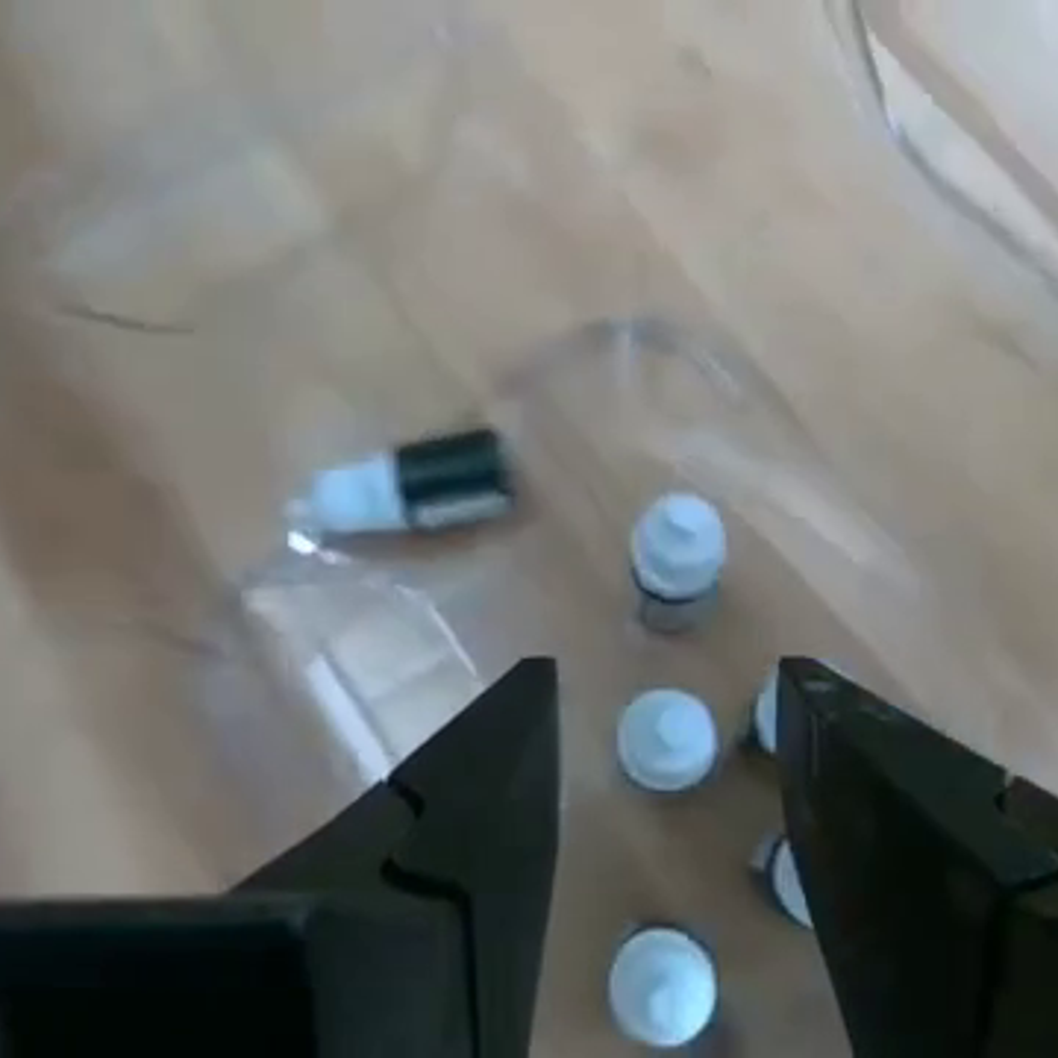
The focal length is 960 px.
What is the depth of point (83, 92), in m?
0.266
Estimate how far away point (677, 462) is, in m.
0.229
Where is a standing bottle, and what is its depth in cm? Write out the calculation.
Pixel: (674, 553)
Edge pixels: (633, 564), (724, 564)
Size in the image = 724 - 633 = 91 px
True size: about 1.7 cm
Distance = focal length * true size / size in the image = 960 * 1.7 / 91 = 17.9 cm
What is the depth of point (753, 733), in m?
0.207
